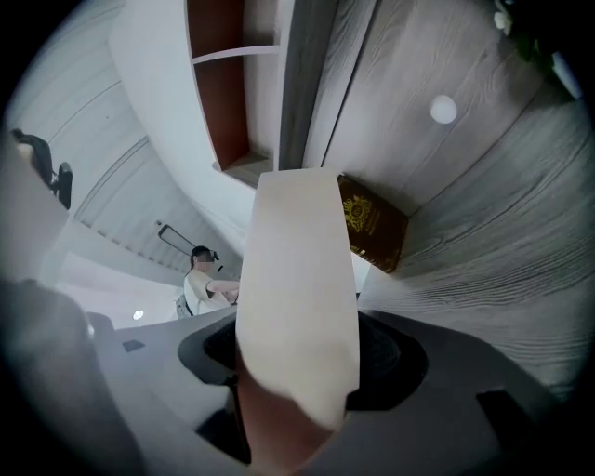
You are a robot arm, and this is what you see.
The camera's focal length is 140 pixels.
Can you see the dark book? Return a boolean.
true
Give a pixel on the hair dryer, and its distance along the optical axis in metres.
No hair dryer in view, so I can't say.
Going by depth from the camera, is the spot at pixel (218, 273) the nearer one relative to the spot at pixel (352, 161)? Return a boolean.
false
From the viewpoint of this shot, is the spot at pixel (307, 121) under 0.16 m away? Return a boolean.
false
